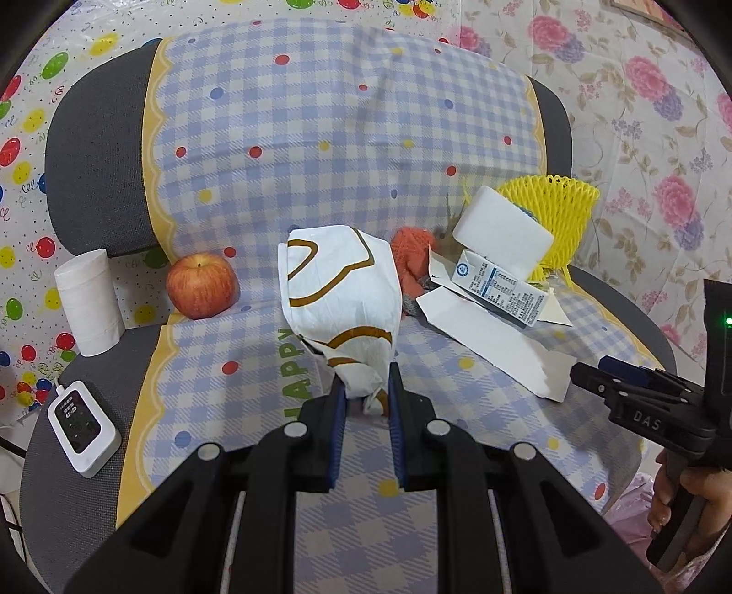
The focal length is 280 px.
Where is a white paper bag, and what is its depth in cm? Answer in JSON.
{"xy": [339, 281], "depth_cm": 13.4}
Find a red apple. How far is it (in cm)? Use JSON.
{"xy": [201, 285], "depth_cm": 25.3}
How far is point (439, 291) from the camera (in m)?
0.287
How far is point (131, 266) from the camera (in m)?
0.352
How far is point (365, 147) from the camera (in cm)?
27.8
